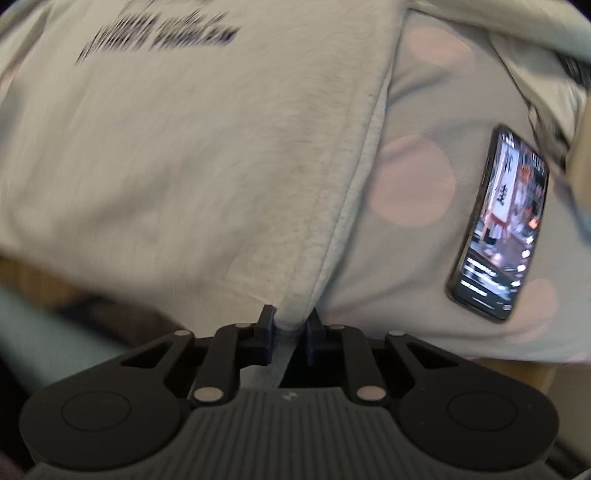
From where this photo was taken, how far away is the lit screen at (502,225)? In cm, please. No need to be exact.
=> About 17 cm.
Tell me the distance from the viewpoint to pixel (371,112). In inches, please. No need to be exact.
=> Close to 6 in.
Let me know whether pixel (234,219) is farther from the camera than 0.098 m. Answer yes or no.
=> Yes
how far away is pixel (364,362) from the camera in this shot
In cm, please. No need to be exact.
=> Looks like 7 cm.
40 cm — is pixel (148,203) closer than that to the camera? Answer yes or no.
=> Yes
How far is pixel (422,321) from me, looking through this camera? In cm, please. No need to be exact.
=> Close to 18 cm.
